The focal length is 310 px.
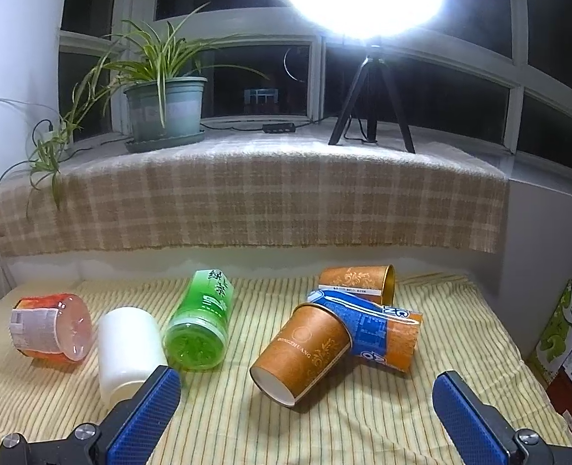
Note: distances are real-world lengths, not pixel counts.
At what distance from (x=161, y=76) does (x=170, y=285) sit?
318 mm

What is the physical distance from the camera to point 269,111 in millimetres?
1120

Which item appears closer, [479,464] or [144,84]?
[479,464]

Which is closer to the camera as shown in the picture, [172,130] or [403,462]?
[403,462]

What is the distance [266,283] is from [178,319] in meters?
0.19

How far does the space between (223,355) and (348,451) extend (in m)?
0.15

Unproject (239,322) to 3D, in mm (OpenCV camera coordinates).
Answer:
(-59, 111, 365)

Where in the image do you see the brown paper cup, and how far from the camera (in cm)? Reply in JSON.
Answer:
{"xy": [302, 354], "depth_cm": 24.6}

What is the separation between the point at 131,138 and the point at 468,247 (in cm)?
60.5

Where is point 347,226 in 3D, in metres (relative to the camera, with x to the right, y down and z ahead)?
(0.084, -0.009, 0.416)

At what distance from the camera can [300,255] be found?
438 millimetres

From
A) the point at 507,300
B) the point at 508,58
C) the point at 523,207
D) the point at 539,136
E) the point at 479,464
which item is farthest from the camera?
the point at 539,136

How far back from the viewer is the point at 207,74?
104.8cm

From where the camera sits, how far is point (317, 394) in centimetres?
26.3

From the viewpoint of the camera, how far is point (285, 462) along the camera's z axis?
0.643 ft

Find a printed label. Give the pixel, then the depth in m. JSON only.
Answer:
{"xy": [47, 332], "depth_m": 0.247}

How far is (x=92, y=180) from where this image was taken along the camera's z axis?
0.38m

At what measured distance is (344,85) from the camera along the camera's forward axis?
103.6cm

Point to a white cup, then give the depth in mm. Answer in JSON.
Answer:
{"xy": [128, 349], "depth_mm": 230}

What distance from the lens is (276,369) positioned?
0.23 m

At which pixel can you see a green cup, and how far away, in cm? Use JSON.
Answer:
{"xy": [200, 326], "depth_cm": 27.2}
